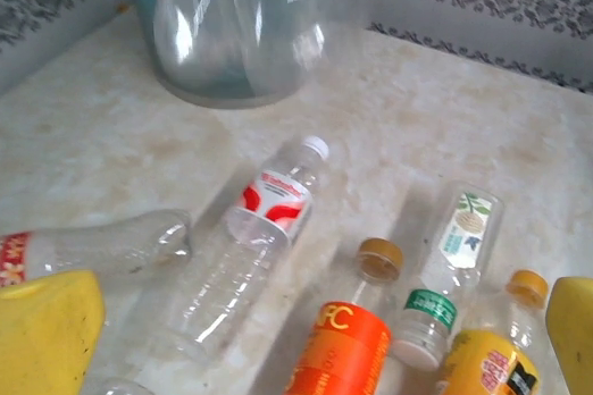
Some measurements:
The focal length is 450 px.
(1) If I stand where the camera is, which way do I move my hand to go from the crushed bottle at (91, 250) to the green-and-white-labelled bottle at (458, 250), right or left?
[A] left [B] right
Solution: B
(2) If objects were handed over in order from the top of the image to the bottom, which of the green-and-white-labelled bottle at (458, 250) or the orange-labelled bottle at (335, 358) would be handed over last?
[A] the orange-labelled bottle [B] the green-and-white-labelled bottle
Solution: A
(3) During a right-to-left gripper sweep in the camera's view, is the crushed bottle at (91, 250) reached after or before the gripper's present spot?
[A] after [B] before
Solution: A
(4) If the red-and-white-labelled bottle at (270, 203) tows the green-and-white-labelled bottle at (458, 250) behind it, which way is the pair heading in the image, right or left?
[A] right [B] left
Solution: B
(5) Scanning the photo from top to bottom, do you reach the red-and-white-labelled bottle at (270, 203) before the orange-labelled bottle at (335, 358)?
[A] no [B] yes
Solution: B
